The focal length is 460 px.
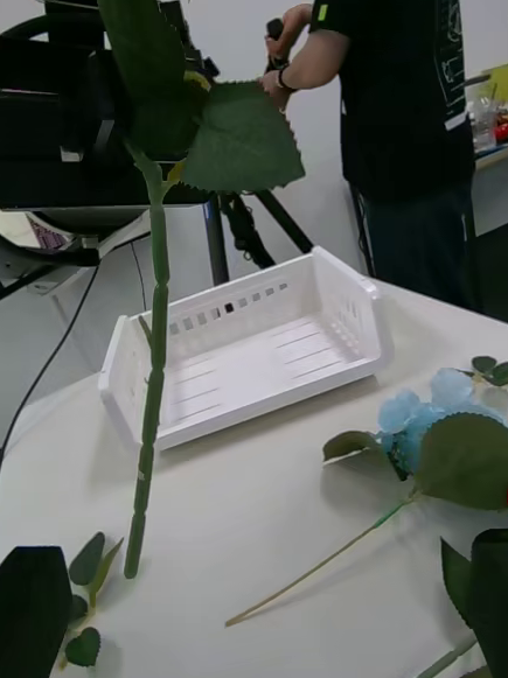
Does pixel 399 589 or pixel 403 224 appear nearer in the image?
pixel 399 589

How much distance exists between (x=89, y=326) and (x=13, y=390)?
44.6 cm

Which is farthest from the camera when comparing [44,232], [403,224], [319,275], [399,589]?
[44,232]

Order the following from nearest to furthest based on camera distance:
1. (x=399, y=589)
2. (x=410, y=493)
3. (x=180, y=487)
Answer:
(x=399, y=589) < (x=410, y=493) < (x=180, y=487)

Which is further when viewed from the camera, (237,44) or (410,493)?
(237,44)

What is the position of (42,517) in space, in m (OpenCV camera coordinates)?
(-0.259, 0.219, 0.564)

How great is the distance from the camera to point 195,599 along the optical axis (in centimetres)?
40.1

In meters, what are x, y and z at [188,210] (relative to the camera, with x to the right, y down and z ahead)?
(-0.295, -0.582, 2.070)

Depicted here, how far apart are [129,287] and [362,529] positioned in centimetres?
184.0

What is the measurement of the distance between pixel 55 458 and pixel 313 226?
1.889 m

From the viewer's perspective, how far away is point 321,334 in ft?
2.425

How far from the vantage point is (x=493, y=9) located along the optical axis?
6.892 feet

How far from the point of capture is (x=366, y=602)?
353mm

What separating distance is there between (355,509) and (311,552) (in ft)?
0.194

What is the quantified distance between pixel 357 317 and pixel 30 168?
1.635 feet

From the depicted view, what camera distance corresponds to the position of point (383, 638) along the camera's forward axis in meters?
0.327

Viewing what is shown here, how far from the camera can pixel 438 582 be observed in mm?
349

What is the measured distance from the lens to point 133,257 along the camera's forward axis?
6.681 ft

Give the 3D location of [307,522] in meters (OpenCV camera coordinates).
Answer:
(0.051, 0.174, 0.437)

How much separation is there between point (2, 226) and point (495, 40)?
2381 millimetres

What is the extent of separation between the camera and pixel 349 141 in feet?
3.826

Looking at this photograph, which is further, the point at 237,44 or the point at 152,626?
the point at 237,44

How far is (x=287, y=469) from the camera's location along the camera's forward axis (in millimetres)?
509
